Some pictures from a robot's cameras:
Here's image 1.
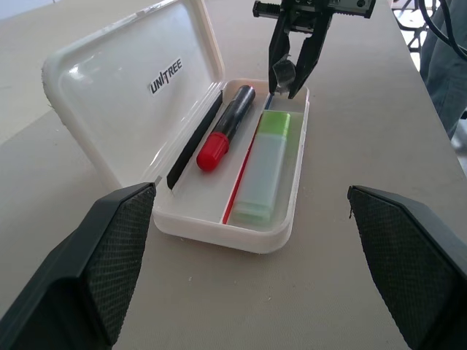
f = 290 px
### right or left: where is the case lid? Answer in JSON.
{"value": "left"}

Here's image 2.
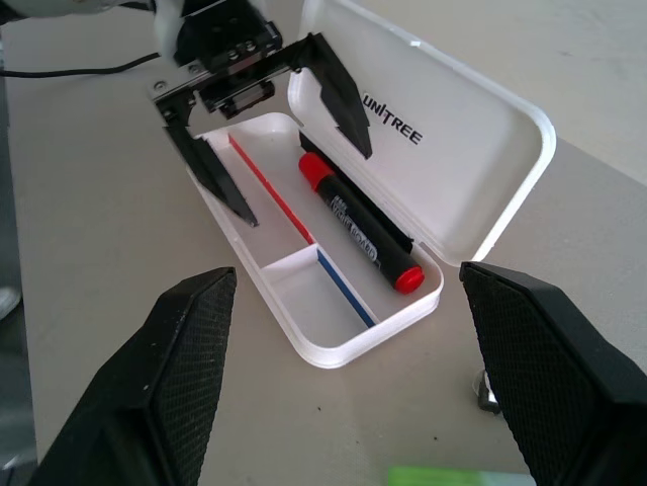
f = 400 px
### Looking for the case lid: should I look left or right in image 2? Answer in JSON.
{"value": "right"}

